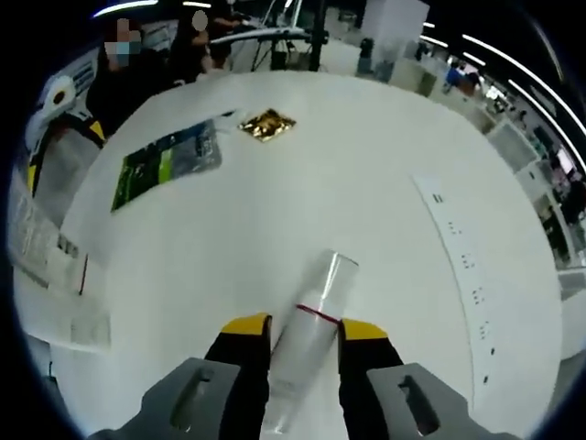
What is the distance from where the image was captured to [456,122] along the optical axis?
0.413 m

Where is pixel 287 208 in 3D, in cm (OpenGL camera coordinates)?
(-1.5, 1.8, -16.9)

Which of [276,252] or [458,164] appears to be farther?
[458,164]

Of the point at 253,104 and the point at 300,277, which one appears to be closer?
the point at 300,277

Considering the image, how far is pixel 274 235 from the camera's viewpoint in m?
0.154

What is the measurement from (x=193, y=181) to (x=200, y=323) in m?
0.139

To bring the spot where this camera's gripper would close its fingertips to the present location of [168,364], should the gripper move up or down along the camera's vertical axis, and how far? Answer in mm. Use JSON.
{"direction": "down", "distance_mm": 46}

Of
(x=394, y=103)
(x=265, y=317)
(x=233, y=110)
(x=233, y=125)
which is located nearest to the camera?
(x=265, y=317)

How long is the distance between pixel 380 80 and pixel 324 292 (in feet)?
13.683

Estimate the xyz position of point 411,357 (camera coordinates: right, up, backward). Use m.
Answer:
(0.084, -0.102, -0.112)

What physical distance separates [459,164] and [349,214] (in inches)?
11.05

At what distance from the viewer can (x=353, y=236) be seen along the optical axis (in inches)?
6.34

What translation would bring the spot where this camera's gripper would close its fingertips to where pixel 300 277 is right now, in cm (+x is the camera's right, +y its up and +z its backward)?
(-1.5, 2.0, -1.2)

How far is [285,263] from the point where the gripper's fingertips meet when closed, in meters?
0.042

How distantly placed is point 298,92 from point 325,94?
0.053 m

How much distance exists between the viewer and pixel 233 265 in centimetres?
13.8

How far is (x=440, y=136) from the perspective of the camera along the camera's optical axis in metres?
0.309

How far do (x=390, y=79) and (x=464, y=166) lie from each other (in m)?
3.511

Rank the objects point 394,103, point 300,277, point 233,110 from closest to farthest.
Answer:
point 300,277, point 233,110, point 394,103

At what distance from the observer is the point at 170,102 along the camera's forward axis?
0.966 feet

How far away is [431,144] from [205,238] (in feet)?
1.235

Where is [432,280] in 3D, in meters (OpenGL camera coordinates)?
(0.117, -0.048, -0.146)

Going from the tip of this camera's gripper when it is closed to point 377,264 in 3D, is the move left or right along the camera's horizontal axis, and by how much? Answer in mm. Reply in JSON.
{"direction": "right", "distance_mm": 48}

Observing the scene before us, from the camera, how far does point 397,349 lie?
4.54 inches

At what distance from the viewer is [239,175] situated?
0.603ft

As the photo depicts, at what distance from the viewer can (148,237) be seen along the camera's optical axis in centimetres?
13.9

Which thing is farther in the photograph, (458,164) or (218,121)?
(458,164)
